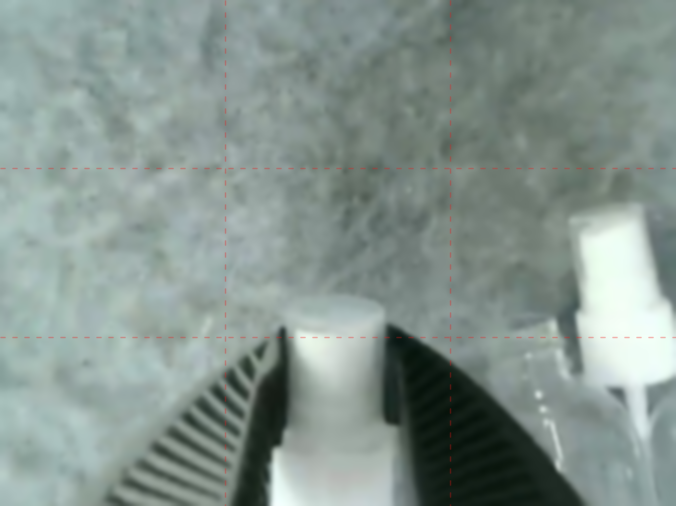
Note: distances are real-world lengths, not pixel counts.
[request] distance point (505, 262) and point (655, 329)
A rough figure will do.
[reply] Approximately 4 cm.
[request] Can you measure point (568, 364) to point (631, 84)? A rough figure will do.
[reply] Approximately 7 cm.
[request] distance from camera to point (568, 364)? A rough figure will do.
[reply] Approximately 17 cm.
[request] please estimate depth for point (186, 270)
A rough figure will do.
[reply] Approximately 17 cm.
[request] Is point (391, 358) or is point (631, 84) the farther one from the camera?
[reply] Point (631, 84).
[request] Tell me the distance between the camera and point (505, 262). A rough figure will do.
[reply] Approximately 17 cm.
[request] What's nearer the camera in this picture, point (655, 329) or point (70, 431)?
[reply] Point (655, 329).
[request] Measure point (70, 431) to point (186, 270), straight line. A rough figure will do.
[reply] Approximately 5 cm.
